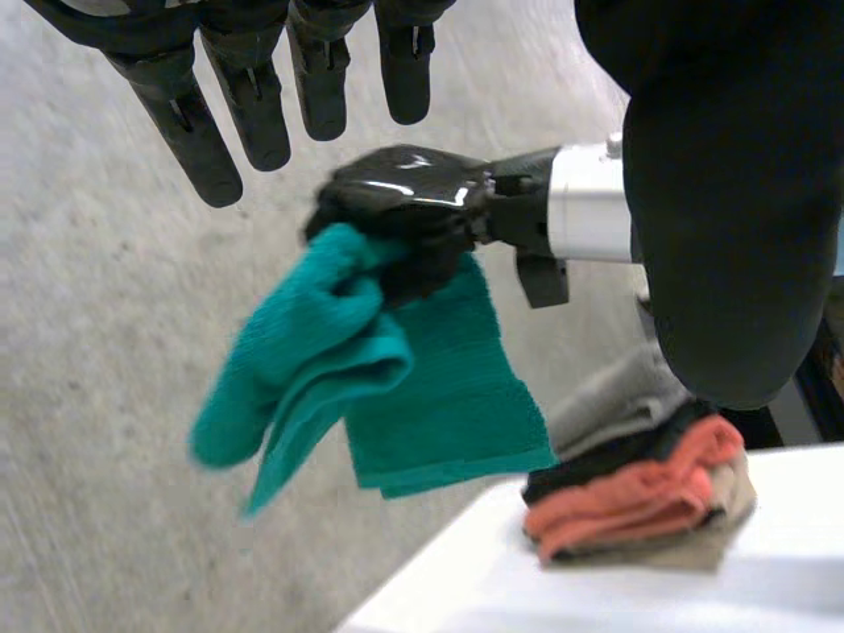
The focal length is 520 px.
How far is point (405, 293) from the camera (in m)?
0.317
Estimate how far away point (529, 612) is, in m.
0.554
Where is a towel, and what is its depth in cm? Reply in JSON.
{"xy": [628, 398], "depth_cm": 54.7}
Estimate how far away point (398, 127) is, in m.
1.111
